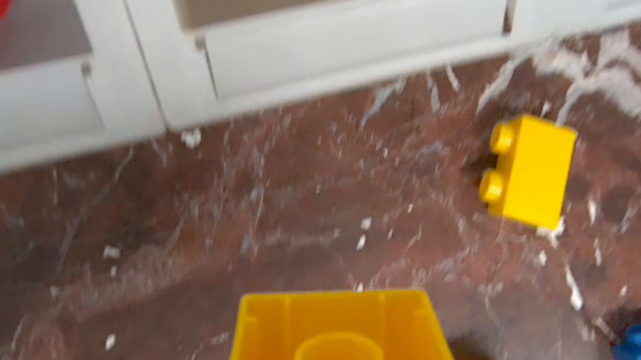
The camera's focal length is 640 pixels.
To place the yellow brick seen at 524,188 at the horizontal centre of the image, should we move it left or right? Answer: left
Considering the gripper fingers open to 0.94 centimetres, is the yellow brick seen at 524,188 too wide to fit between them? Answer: yes
